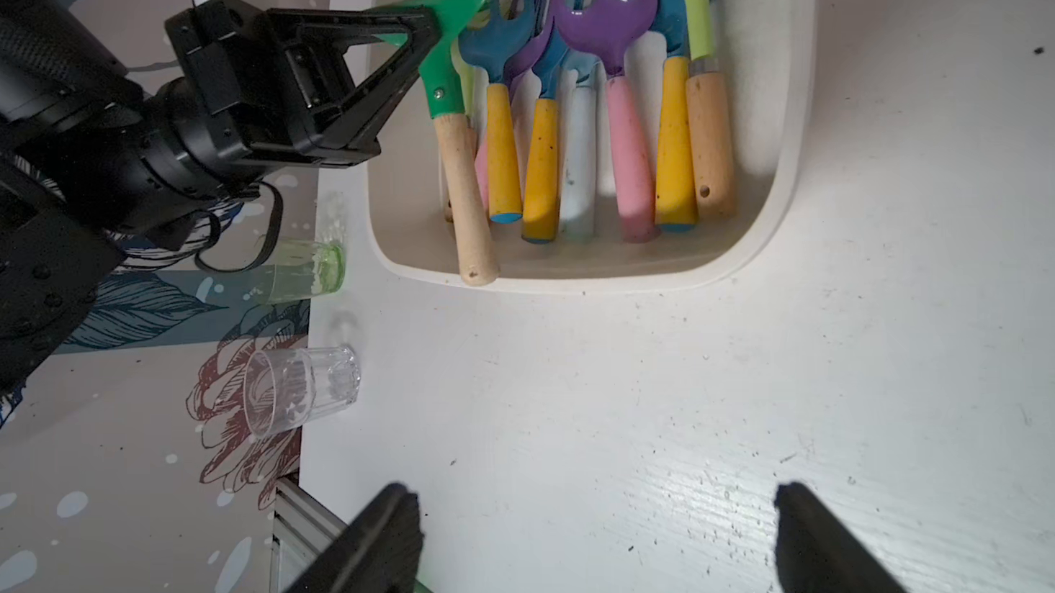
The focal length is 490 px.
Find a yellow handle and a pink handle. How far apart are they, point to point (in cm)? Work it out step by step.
Yellow handle: at (676, 206), depth: about 29.6 cm
Pink handle: at (628, 134), depth: about 31.6 cm
Gap in the image plane: about 5.2 cm
Depth gap = 31.6 - 29.6 = 2.0 cm
Distance = sqrt(gap in the image plane^2 + depth gap^2) = sqrt(5.2^2 + 2.0^2) = 5.6 cm
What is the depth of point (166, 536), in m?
0.575
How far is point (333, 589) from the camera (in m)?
0.068
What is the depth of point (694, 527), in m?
0.301
